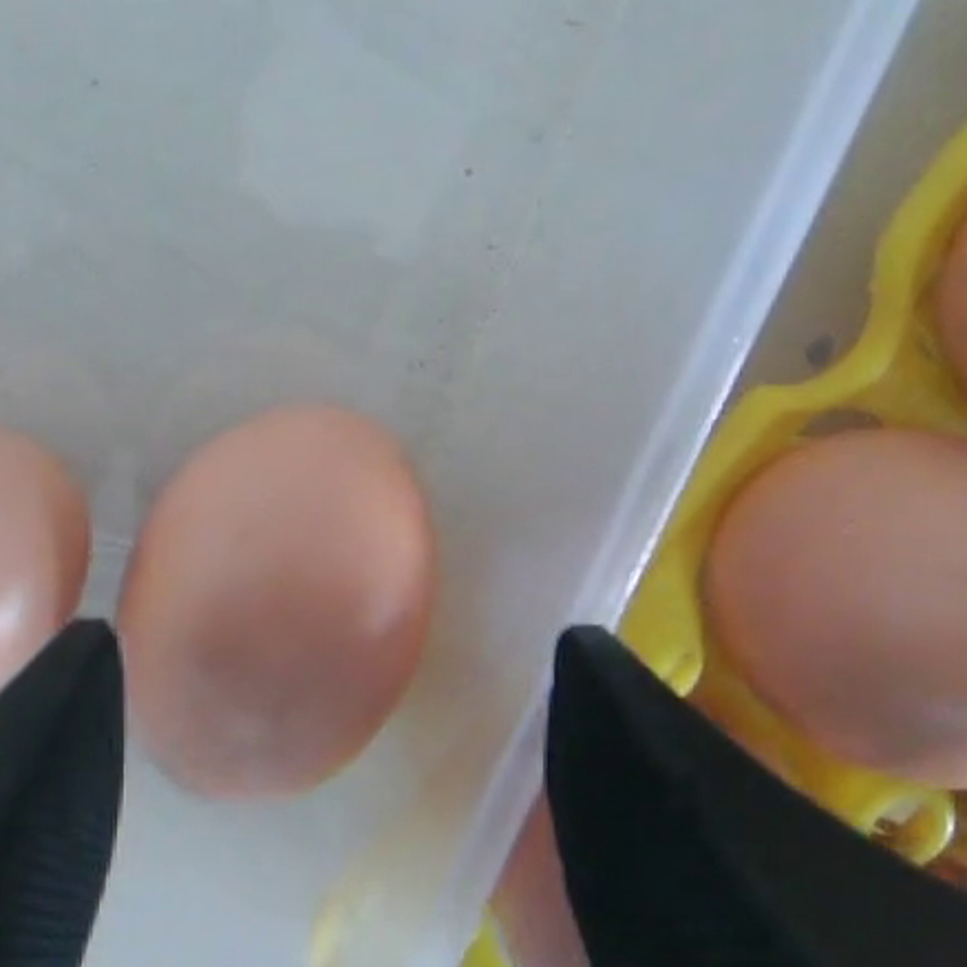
(1) Is the yellow tray at [901, 354] beyond where the jaws end up after a 0.02 m advance along their pointing direction?
Solution: Yes
(2) gripper has to go left to reach the yellow tray at [901, 354]?
Solution: No
(3) In the robot's wrist image, does the tool tip move up or down to aim at the yellow tray at [901, 354]? Reply in plain English.
Solution: Up from the camera's view.
